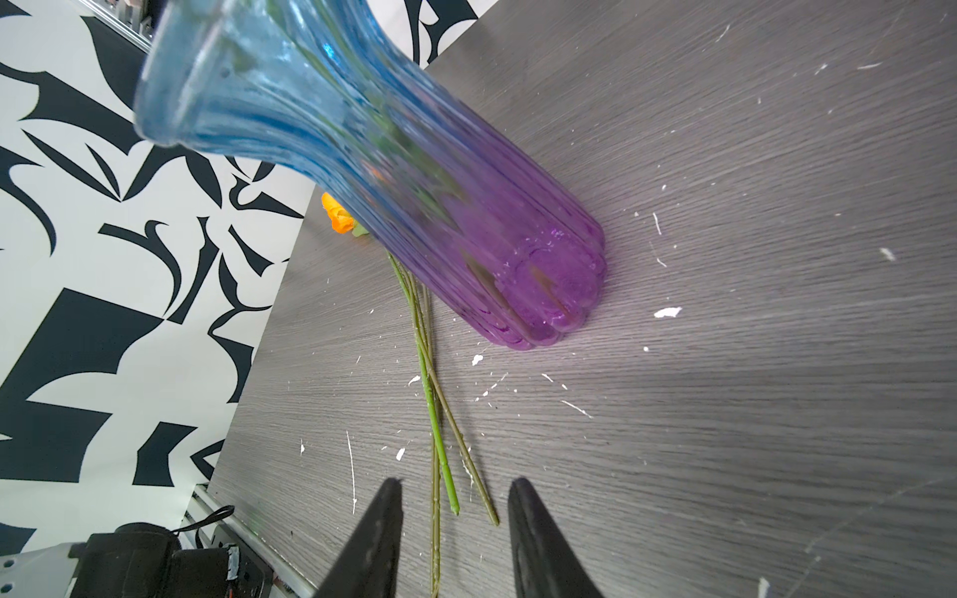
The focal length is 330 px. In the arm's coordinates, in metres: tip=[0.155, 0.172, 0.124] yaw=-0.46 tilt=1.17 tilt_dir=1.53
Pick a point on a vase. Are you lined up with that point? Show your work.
Vase: pixel (284, 81)
Where the gripper would land if it went straight down: (621, 501)
Offset right in the image ≈ -0.002 m
Offset up in the image ≈ 0.104 m
Image right, in the arm's axes = (cos(yaw), sin(yaw)) = (cos(-0.46), sin(-0.46)) = (0.896, -0.444)
Image up, in the arm's axes = (-sin(yaw), cos(yaw)) = (0.444, 0.896)
Move = offset right × image right + offset up × image up = -0.002 × (0.896, -0.444) + 0.104 × (0.444, 0.896) = (0.044, 0.094) m
Target = tip + move = (0.155, 0.172) + (0.044, 0.094) = (0.199, 0.266) m
Distance to move = √(0.044² + 0.094²) = 0.104 m
Lined up (within 0.02 m)? 0.104 ≥ 0.02, so no
